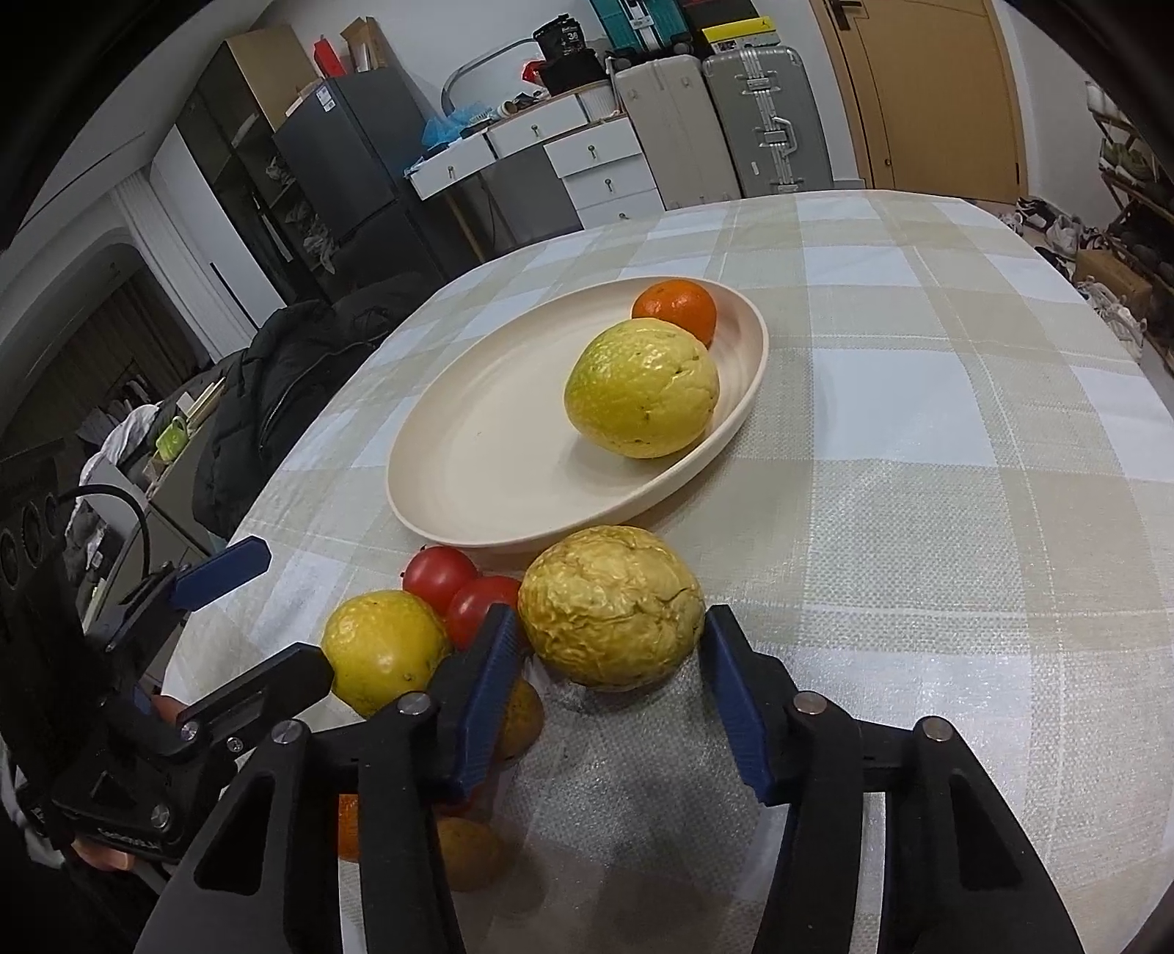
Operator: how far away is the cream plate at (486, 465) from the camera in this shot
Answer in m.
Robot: 0.228 m.
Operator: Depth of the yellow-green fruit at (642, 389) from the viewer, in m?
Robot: 0.148 m.
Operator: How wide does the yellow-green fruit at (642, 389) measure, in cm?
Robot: 5.2 cm.
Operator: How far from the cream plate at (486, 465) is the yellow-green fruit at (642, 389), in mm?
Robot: 110 mm.
